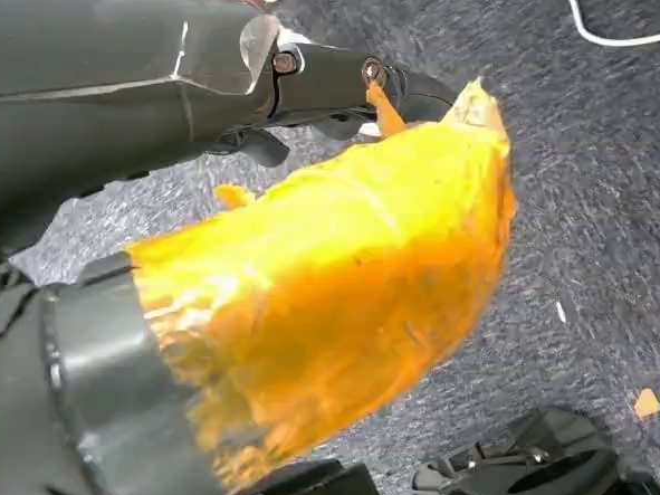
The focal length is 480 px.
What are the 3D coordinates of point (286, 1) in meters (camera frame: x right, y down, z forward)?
(-0.077, -0.438, 0.855)

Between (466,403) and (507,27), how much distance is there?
0.50 metres

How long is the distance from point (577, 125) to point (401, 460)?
0.48 m

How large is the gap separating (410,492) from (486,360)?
20.1 cm

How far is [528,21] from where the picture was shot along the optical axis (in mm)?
629

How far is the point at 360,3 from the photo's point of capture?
77.7 cm

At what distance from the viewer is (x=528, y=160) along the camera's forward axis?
1.962 feet

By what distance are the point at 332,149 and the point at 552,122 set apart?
1.027ft

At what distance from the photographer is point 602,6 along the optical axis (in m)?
0.58

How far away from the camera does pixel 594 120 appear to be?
565 mm

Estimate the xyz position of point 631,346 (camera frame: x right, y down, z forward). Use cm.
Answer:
(33.1, 10.9, 50.9)

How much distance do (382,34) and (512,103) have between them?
246 millimetres

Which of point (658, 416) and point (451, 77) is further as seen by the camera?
point (451, 77)

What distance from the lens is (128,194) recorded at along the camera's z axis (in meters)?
0.99

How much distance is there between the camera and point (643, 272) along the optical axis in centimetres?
51.3

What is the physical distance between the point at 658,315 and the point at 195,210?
72.9cm

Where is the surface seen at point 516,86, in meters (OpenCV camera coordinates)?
(0.246, -0.212, 0.622)

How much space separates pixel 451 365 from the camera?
607mm

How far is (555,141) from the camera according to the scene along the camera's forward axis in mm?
585
